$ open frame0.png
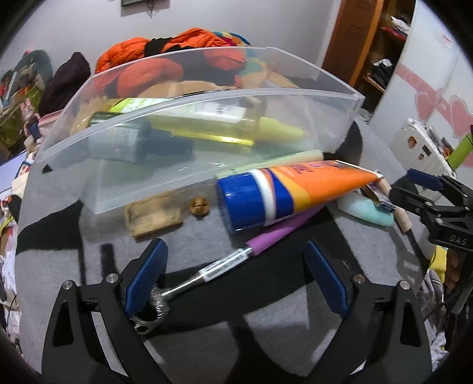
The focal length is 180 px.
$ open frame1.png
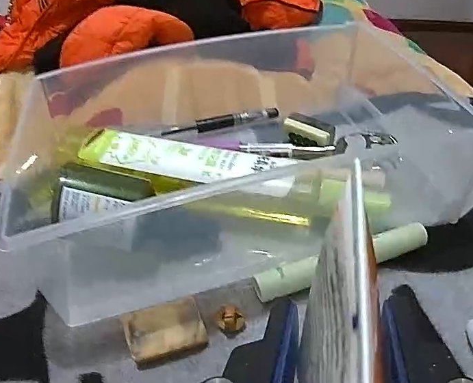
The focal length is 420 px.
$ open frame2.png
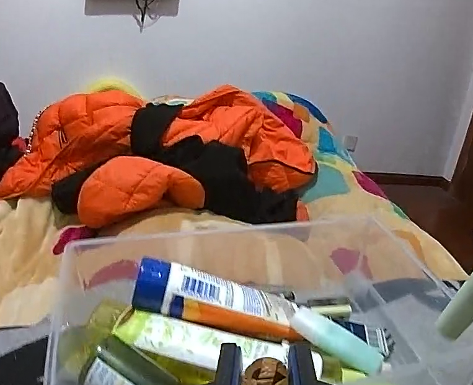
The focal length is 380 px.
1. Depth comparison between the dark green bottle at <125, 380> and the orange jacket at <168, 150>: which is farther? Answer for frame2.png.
The orange jacket
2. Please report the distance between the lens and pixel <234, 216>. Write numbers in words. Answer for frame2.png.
Six hundred seventy-eight millimetres
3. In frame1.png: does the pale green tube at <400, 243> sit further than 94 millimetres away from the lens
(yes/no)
Yes
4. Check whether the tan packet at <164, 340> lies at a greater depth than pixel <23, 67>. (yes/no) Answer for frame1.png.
No
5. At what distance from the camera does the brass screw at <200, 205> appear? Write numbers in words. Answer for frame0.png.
One hundred twenty-four millimetres
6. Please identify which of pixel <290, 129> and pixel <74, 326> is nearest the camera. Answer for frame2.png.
Pixel <74, 326>
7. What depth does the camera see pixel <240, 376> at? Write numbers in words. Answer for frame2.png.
One hundred two millimetres
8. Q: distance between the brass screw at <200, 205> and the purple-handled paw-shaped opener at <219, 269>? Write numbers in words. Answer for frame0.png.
Forty-six millimetres
